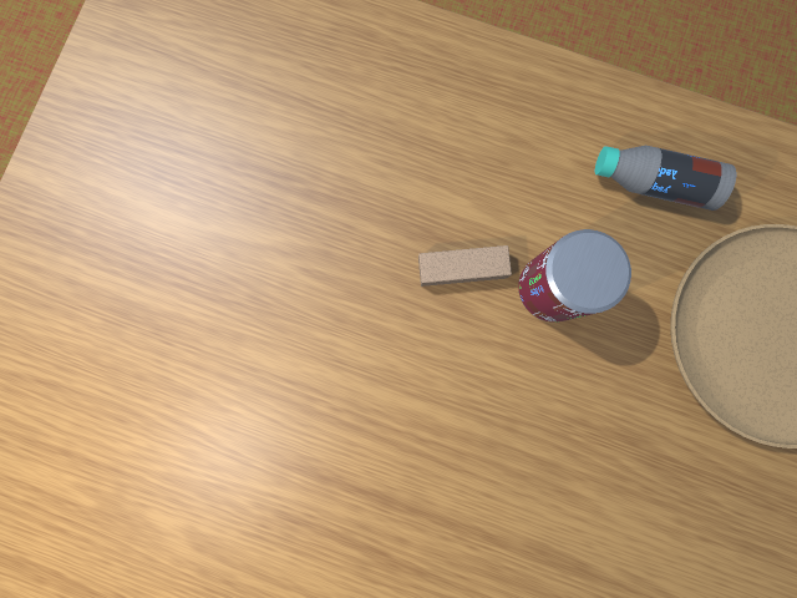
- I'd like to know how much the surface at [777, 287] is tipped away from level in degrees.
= 0
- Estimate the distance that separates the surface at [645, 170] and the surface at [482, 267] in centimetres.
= 19
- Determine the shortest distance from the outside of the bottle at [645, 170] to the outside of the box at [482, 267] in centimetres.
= 12
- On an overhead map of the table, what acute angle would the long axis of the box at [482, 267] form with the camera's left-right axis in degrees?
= 5
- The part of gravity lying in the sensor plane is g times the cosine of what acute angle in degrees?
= 83
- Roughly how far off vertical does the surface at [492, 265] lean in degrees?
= 90
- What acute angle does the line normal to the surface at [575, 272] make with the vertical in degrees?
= 0
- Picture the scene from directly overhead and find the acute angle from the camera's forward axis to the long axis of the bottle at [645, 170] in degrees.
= 76
